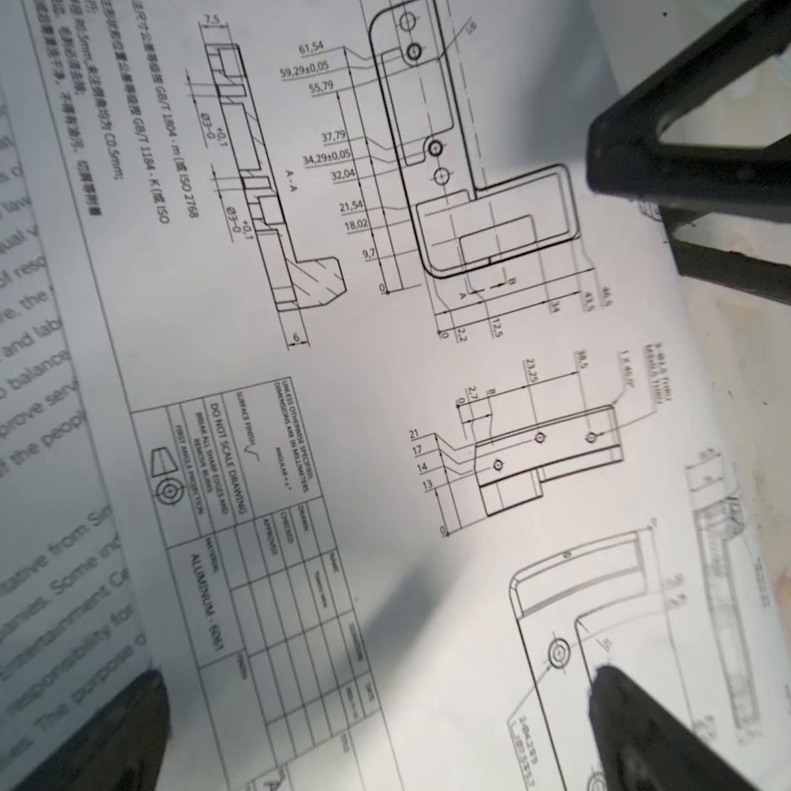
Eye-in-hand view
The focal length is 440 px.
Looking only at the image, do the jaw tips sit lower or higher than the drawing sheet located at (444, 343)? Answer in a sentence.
The jaw tips are lower in the image.
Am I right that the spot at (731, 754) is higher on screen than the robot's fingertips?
No.
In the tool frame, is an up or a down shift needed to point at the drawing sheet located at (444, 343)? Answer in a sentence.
The gripper should go up.
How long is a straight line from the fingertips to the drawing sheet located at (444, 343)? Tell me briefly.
Roughly 8.5 cm.
